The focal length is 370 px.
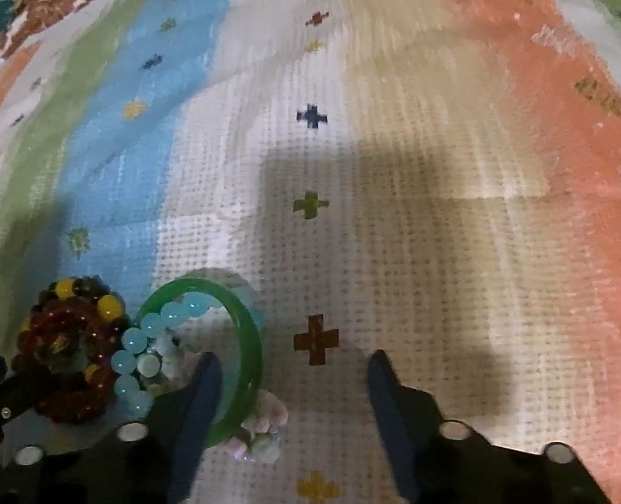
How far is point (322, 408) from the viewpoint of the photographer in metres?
0.129

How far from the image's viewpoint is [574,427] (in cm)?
10.7

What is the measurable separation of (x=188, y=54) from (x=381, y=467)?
302 mm

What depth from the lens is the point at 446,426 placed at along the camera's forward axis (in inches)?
2.95

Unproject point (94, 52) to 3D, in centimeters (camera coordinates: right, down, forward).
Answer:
(-23.1, -22.1, 30.6)

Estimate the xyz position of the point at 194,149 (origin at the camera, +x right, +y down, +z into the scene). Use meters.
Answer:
(-0.066, -0.060, 0.198)

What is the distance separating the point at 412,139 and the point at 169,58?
0.214 metres

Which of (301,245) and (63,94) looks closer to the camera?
(301,245)

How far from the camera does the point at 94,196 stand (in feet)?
0.669

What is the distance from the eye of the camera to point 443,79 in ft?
0.626

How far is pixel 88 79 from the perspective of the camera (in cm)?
28.1

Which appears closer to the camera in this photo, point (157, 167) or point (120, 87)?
point (157, 167)

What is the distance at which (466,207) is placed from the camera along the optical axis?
15.3 centimetres

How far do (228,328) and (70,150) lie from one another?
20.9 centimetres

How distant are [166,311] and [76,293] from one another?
65mm

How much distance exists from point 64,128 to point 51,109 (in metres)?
0.059

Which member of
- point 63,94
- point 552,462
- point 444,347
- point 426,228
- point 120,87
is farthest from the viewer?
point 63,94

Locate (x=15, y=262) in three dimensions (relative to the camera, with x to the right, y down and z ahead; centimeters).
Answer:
(-21.0, 0.4, 20.1)

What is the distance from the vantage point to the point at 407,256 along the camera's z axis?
148 mm

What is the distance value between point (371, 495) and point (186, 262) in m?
0.130

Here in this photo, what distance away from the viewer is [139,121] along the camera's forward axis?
228 mm

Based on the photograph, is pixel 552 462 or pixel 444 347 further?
pixel 444 347

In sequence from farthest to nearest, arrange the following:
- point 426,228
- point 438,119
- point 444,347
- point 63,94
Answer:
point 63,94 > point 438,119 > point 426,228 > point 444,347
